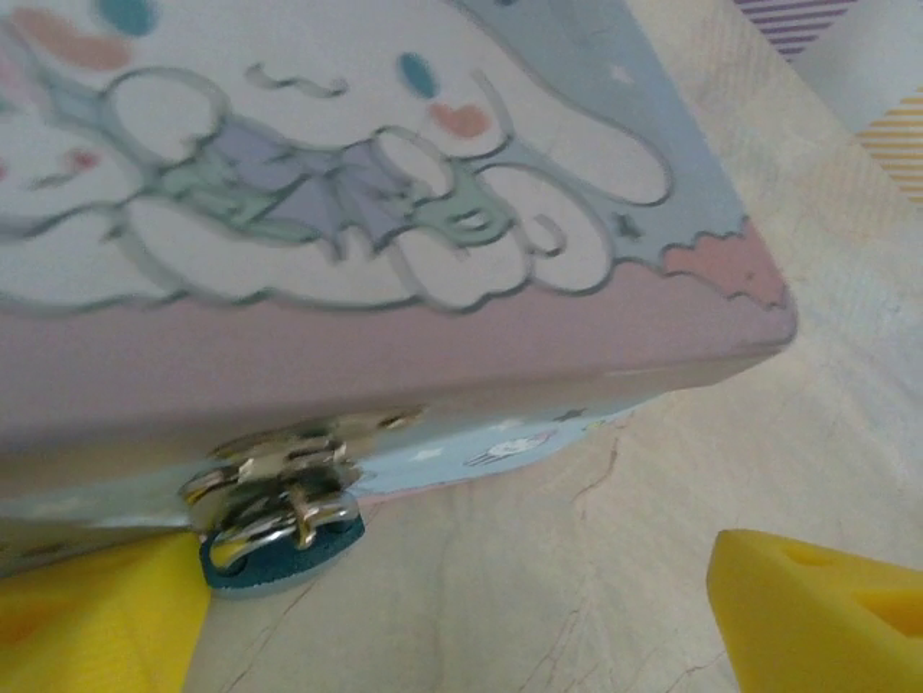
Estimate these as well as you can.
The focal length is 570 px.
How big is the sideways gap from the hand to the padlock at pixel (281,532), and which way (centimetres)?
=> My estimate is 2.4 cm to the left.
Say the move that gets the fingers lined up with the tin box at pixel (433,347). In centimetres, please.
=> You'd go 0.3 cm to the left and 4.8 cm up.
